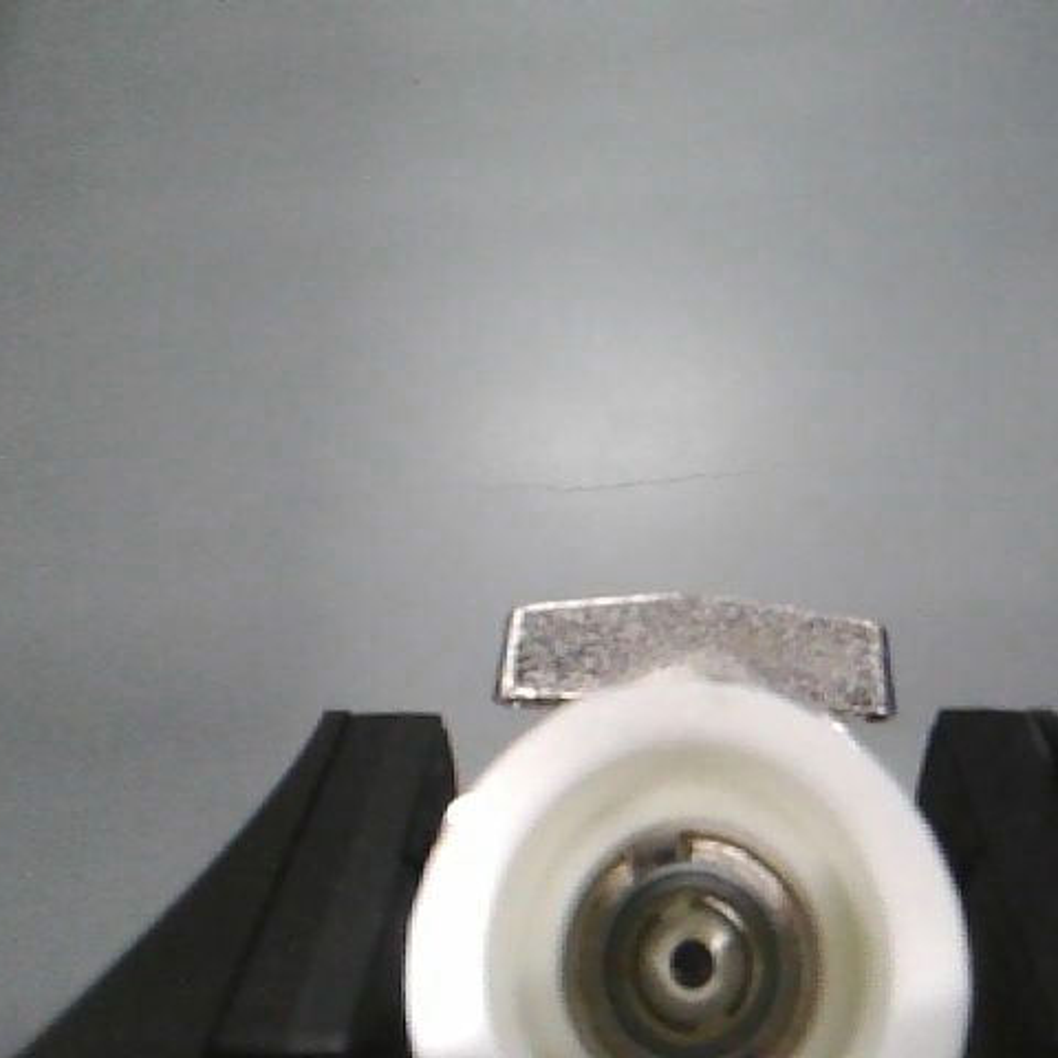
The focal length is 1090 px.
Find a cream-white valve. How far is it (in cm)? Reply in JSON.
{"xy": [684, 871], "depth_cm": 10.0}
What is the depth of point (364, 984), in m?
0.078
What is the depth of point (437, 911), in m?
0.089
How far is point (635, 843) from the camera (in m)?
0.100
